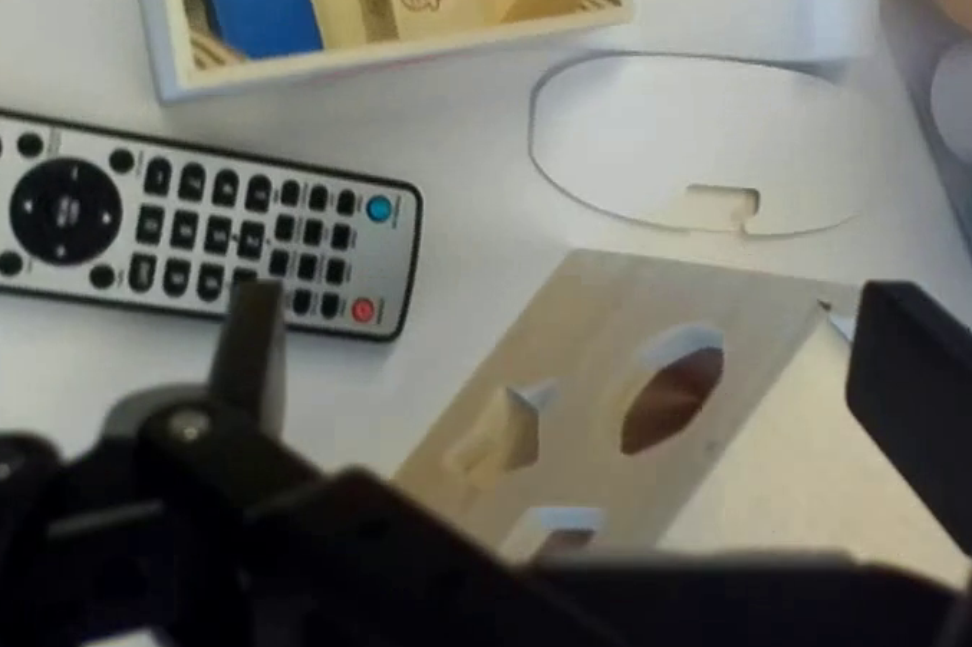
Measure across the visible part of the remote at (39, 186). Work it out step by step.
Physical size ≈ 4.9 cm
Endpoints: (22, 293), (51, 119)
Apparent size = √((51 - 22)² + (293 - 119)²) = 176 px
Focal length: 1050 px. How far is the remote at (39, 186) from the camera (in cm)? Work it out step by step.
Depth = focal length × physical size / apparent size = 1050 × 4.9 / 176 = 29.2 cm
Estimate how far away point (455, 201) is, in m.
0.352
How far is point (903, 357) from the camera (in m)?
0.143
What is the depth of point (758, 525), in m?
0.235
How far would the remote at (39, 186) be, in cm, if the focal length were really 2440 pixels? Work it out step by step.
Depth = focal length × physical size / apparent size = 2440 × 4.9 / 176 = 67.9 cm
